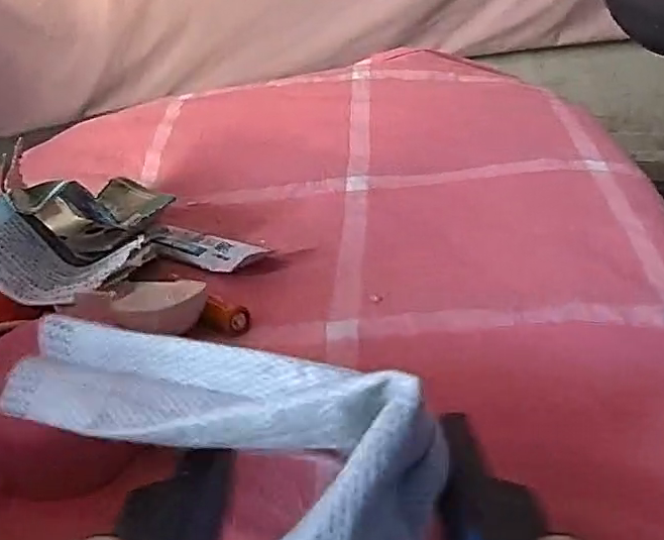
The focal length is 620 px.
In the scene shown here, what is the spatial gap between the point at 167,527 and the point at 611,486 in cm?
10.6

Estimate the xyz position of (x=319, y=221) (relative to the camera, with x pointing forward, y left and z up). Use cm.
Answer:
(24.8, 0.5, 1.9)

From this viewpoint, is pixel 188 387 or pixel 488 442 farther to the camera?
pixel 488 442

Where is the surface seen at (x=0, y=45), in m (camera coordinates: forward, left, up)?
(1.125, 0.704, 0.481)

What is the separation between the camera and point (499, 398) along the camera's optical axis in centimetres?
15.9

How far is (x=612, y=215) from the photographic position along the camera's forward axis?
0.733ft

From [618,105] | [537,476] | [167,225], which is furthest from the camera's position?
[618,105]

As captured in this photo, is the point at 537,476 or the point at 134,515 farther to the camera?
the point at 537,476

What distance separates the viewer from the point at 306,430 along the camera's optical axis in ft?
0.331

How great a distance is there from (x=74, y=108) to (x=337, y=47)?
57.6 centimetres

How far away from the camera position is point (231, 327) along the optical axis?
0.644 ft

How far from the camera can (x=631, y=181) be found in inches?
9.89

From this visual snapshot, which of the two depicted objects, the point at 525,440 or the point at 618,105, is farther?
the point at 618,105

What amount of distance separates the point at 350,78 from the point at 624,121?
3.524ft

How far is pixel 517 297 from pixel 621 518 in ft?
0.265

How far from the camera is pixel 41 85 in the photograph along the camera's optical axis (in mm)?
1185

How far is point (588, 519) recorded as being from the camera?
0.420 ft

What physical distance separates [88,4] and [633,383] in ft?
4.040

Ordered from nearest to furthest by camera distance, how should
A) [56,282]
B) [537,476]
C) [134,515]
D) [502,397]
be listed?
[134,515]
[537,476]
[502,397]
[56,282]

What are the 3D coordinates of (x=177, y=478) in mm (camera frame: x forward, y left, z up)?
(95, 25, -34)

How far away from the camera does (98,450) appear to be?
0.148 metres

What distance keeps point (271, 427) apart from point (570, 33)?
1163 millimetres

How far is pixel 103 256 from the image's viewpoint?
0.713 ft
